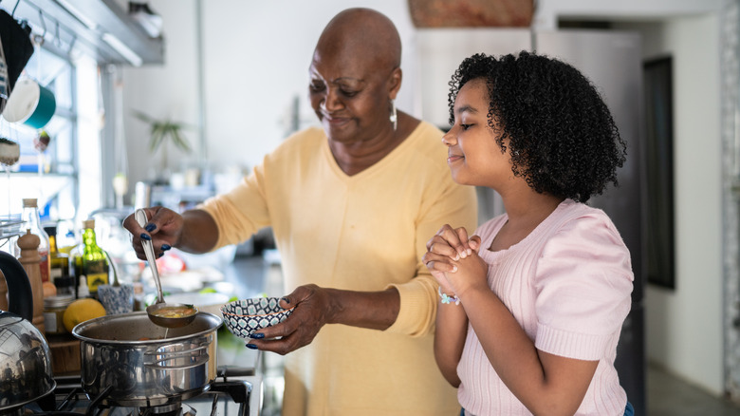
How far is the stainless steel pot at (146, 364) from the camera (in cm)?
100.4
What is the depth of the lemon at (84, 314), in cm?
139.6
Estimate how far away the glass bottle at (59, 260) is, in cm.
154.5
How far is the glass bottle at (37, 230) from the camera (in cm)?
146.5
